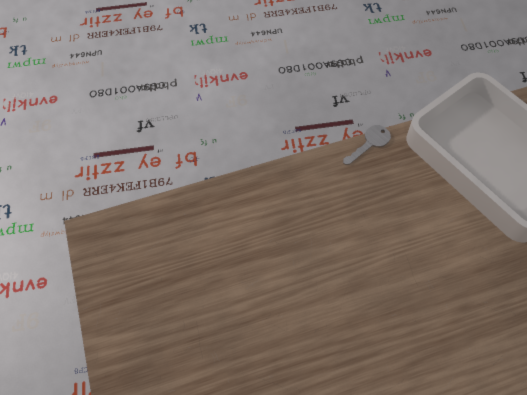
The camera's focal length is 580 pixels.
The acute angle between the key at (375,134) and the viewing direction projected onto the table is 52°.
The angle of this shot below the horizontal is 63°.
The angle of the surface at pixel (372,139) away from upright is 88°.
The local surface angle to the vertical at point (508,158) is 90°.
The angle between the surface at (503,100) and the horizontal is 89°.
